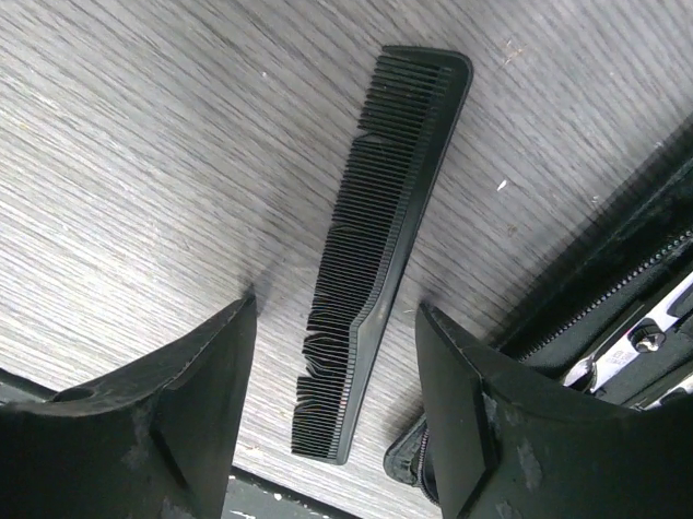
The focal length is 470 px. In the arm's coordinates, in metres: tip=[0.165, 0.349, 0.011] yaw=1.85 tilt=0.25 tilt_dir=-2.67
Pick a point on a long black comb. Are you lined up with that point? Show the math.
Long black comb: pixel (420, 84)
Spot straight below the gripper: (334, 311)
Error right in the picture ≈ 0.021 m
Error up in the picture ≈ 0.072 m
Picture right, in the arm's axes = (cos(yaw), sin(yaw)) = (cos(1.85), sin(1.85)) = (-0.276, 0.961)
Picture up, in the arm's axes = (-sin(yaw), cos(yaw)) = (-0.961, -0.276)
Move = error right × picture right + error up × picture up = 0.021 × (-0.276, 0.961) + 0.072 × (-0.961, -0.276) = (-0.075, 0.000) m
New position = tip + move = (0.165, 0.349) + (-0.075, 0.000) = (0.090, 0.349) m
Length of the move = √((-0.075)² + 0.000²) = 0.075 m
Lined up (within 0.02 m)? 0.075 ≥ 0.02, so no
